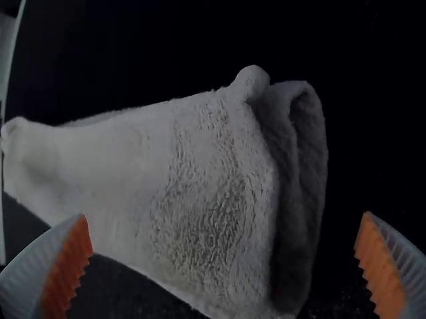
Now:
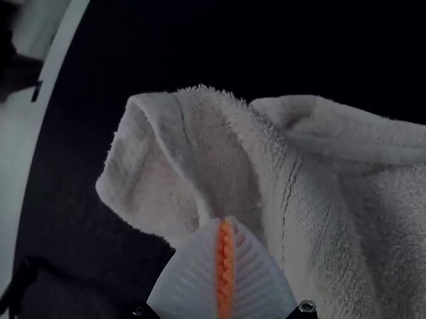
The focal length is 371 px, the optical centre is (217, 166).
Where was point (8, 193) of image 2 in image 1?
out of view
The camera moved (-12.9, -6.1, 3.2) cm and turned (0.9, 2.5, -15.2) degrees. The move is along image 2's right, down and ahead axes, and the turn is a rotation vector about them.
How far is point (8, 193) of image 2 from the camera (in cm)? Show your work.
Match in image 1: out of view, so can't triangulate
Depth by eye ≈ 66.7 cm
